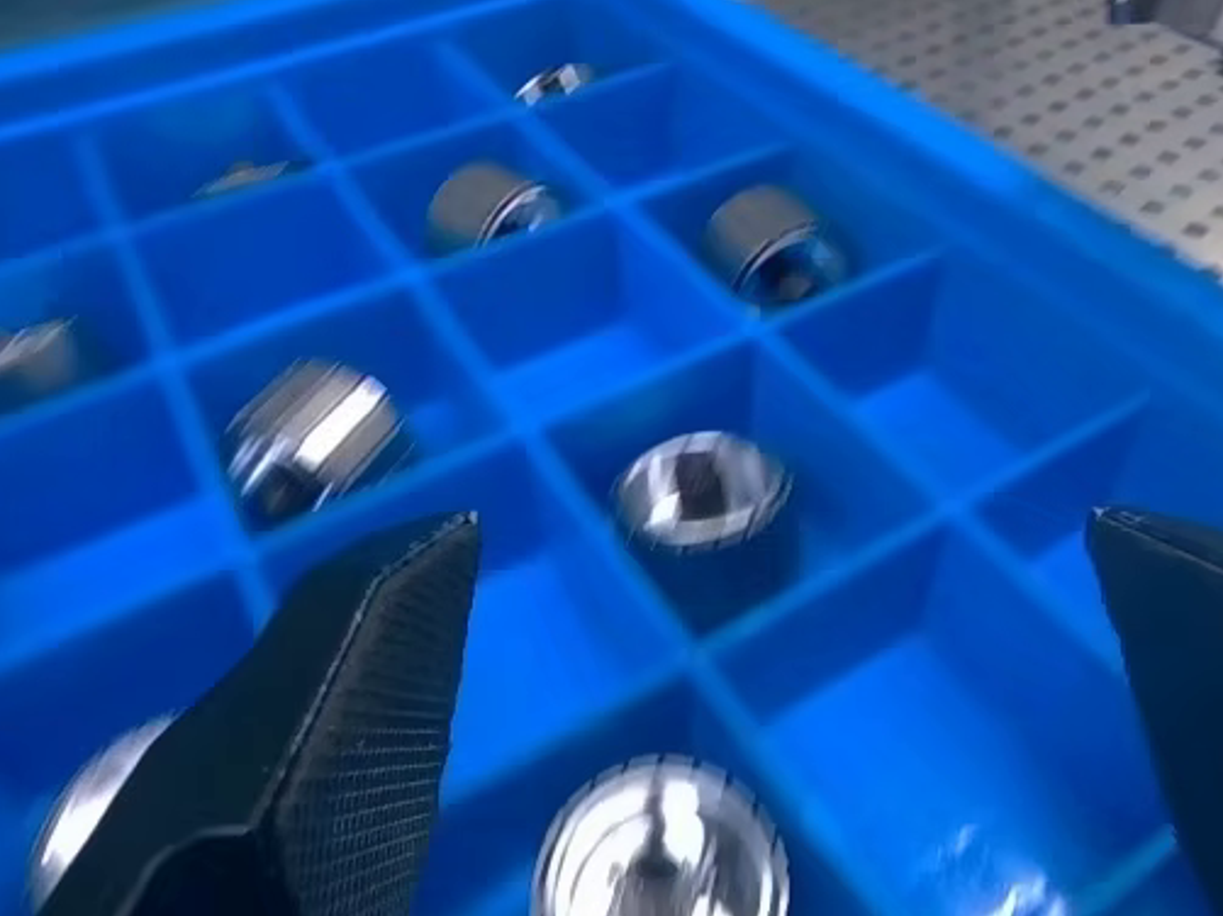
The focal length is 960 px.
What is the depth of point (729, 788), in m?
0.138
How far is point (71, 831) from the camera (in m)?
0.132
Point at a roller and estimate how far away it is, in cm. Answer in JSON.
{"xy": [656, 890], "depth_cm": 12.7}
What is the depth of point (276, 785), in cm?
5.8
